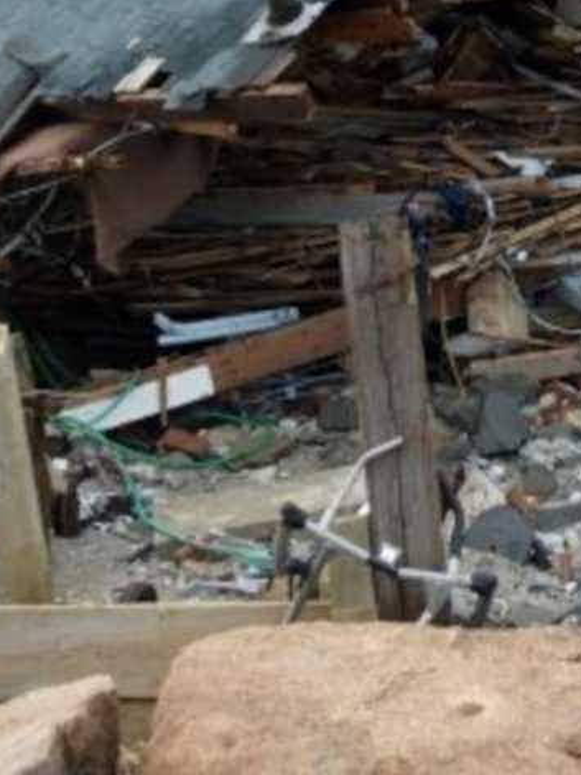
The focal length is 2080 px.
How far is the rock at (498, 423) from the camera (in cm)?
903.1
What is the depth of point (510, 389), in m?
9.53
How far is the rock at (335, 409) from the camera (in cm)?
954.7
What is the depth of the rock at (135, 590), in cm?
749.0
